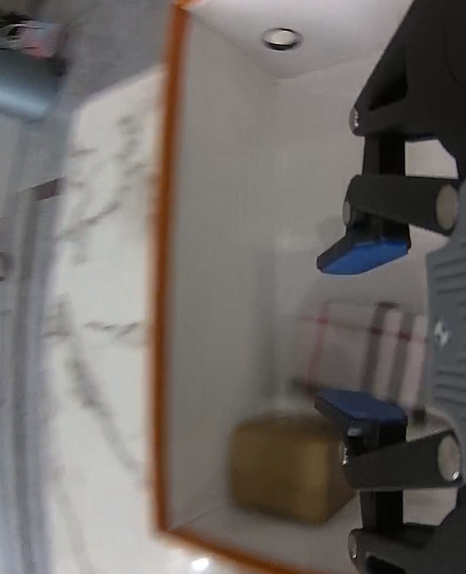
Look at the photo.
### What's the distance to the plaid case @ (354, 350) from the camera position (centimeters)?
23.2

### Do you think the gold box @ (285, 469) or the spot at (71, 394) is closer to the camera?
gold box @ (285, 469)

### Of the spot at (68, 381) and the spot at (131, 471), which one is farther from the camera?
spot at (68, 381)

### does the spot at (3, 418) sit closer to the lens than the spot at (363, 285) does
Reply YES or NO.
NO.

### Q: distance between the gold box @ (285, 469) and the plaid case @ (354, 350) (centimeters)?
7.6

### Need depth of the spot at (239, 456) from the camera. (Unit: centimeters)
22.5

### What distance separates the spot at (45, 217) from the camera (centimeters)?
133.6

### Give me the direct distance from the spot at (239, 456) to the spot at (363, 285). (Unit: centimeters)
12.6

